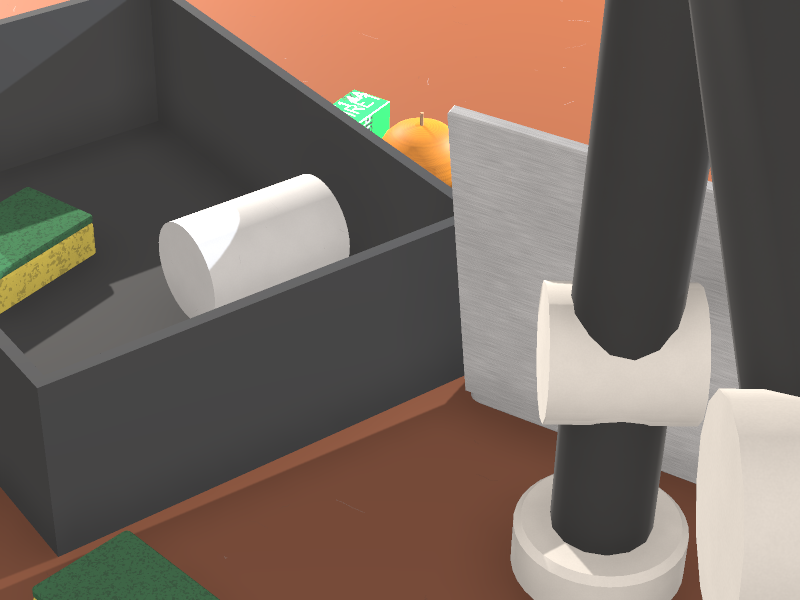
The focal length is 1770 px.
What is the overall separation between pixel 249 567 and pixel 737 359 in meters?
0.504

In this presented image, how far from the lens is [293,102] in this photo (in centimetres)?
120.2

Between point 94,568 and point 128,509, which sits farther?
point 128,509

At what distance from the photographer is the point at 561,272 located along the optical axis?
99.1cm

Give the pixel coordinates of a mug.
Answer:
(252, 243)

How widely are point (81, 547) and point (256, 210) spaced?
0.838ft

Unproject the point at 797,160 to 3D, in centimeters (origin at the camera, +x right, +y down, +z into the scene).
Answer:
(12.1, -4.2, 53.7)

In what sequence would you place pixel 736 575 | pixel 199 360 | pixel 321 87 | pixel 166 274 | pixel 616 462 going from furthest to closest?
1. pixel 321 87
2. pixel 166 274
3. pixel 199 360
4. pixel 616 462
5. pixel 736 575

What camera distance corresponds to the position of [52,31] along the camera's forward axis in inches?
50.79

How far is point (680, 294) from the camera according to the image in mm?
855

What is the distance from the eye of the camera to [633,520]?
93.9 cm

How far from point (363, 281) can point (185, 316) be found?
18.8 centimetres

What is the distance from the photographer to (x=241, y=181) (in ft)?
4.285

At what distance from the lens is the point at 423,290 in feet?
3.510

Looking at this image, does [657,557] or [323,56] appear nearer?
[657,557]

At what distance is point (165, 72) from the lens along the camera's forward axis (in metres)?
1.349

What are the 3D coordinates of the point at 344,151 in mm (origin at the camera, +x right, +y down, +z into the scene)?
(-37, -98, 1168)

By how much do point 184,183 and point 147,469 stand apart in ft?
1.189
